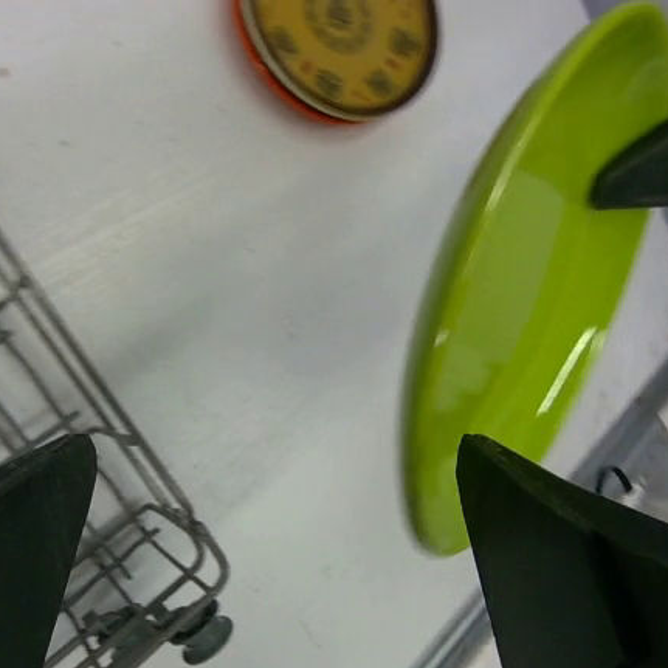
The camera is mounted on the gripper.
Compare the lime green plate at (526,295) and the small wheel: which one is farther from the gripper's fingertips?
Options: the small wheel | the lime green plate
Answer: the small wheel
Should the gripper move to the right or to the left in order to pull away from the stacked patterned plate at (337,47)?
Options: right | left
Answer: left
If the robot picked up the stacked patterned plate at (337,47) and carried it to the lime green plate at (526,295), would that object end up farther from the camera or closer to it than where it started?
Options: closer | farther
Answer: closer
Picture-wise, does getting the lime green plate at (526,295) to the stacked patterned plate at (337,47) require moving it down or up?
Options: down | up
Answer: up
